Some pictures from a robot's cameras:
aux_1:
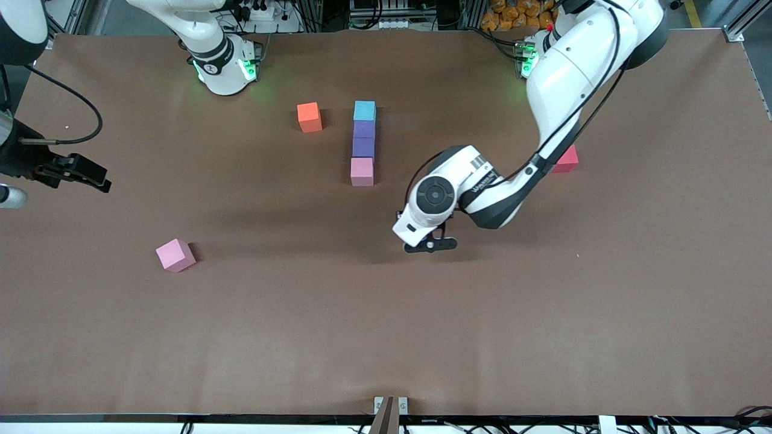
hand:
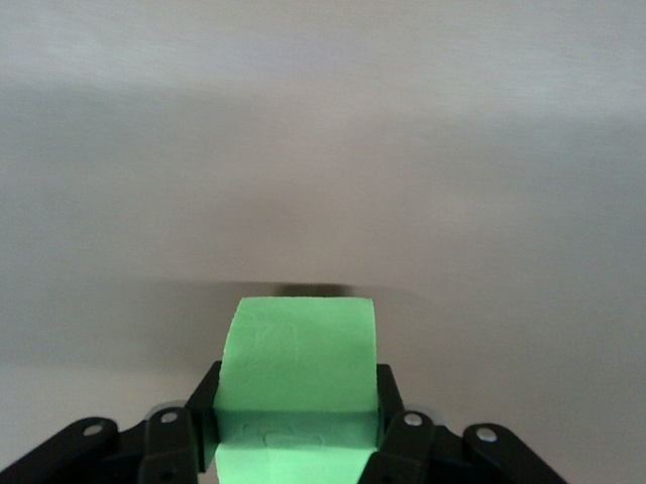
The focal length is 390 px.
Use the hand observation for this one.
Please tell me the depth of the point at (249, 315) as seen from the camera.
15.2 centimeters
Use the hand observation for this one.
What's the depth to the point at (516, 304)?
19.5 centimeters
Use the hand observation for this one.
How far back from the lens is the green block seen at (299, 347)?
14.0 centimeters
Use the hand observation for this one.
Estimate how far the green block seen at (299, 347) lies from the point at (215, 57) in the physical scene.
12.1 centimeters
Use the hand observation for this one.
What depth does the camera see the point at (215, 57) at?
16.0 centimeters
